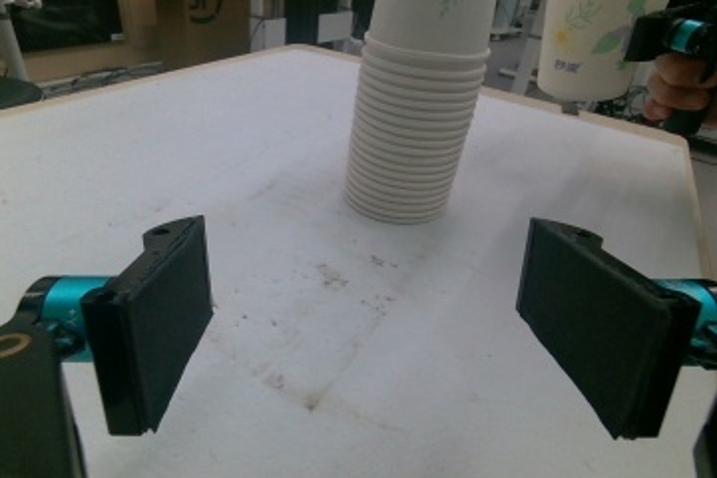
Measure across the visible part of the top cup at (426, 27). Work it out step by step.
Physical size ≈ 6.2 cm
Edges: (369, 27), (488, 27)
Apparent size = 488 - 369 = 119 px
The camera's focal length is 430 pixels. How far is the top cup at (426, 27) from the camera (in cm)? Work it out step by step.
Distance from the camera = focal length * physical size / apparent size = 430 * 6.2 / 119 = 22.4 cm
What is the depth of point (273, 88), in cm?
48.4
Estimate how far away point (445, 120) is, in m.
0.240
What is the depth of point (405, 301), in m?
0.220
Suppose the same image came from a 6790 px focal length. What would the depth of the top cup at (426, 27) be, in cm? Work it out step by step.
Distance from the camera = focal length * physical size / apparent size = 6790 * 6.2 / 119 = 353.8 cm
